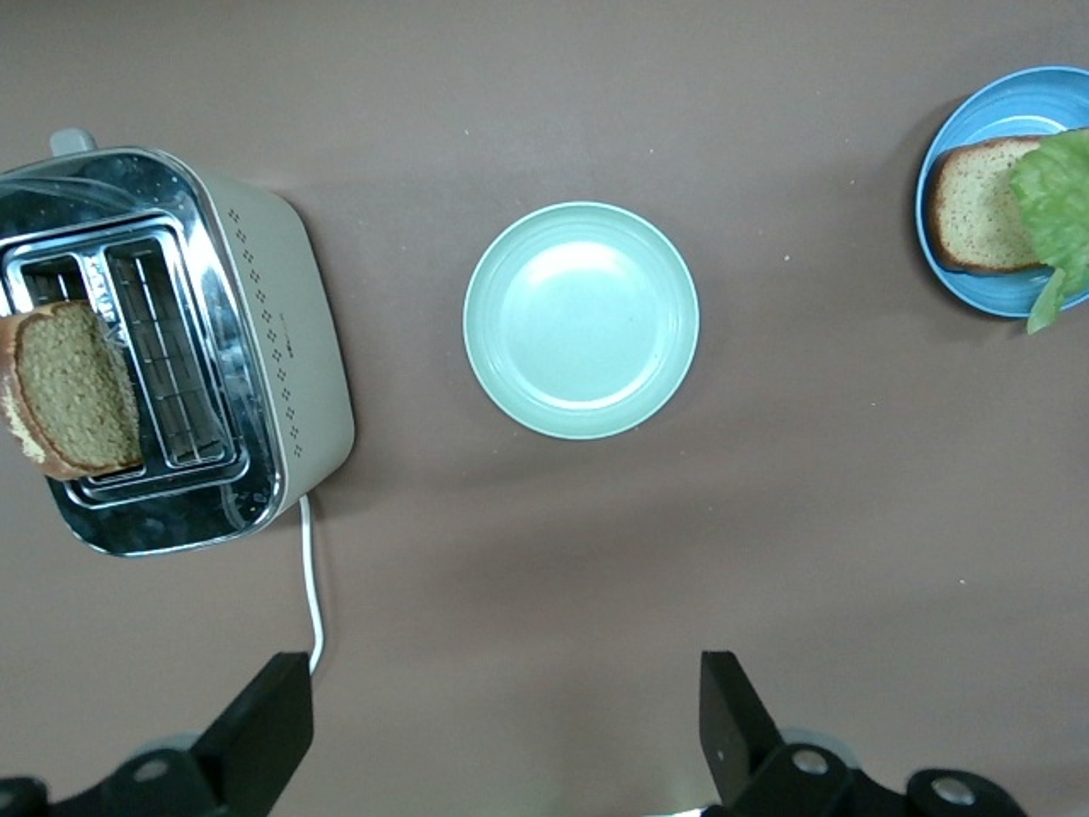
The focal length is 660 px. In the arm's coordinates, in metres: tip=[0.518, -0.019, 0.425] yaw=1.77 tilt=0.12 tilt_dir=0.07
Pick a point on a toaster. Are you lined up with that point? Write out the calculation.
Toaster: at (194, 264)
Going straight down, the gripper lands at: (545, 388)
Offset right in the picture ≈ -0.205 m
Offset up in the picture ≈ 0.106 m
Picture right, in the arm's axes = (cos(yaw), sin(yaw)) = (cos(1.77), sin(1.77)) = (-0.198, 0.980)
Picture up, in the arm's axes = (-sin(yaw), cos(yaw)) = (-0.980, -0.198)
Move = offset right · picture right + offset up · picture up = -0.205 · (-0.198, 0.980) + 0.106 · (-0.980, -0.198) = (-0.063, -0.222) m
New position = tip + move = (0.518, -0.019) + (-0.063, -0.222) = (0.455, -0.241) m
Length of the move = √((-0.063)² + (-0.222)²) = 0.231 m
Lined up (within 0.02 m)? 0.231 ≥ 0.02, so no
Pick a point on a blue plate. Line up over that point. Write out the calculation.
Blue plate: at (581, 298)
Going straight down, the gripper lands at: (545, 388)
Offset right in the picture ≈ 0.032 m
Offset up in the picture ≈ 0.077 m
Picture right, in the arm's axes = (cos(yaw), sin(yaw)) = (cos(1.77), sin(1.77)) = (-0.198, 0.980)
Picture up, in the arm's axes = (-sin(yaw), cos(yaw)) = (-0.980, -0.198)
Move = offset right · picture right + offset up · picture up = 0.032 · (-0.198, 0.980) + 0.077 · (-0.980, -0.198) = (-0.082, 0.016) m
New position = tip + move = (0.518, -0.019) + (-0.082, 0.016) = (0.436, -0.003) m
Length of the move = √((-0.082)² + 0.016²) = 0.084 m
Lined up before the move (within 0.02 m)? 0.084 ≥ 0.02, so no
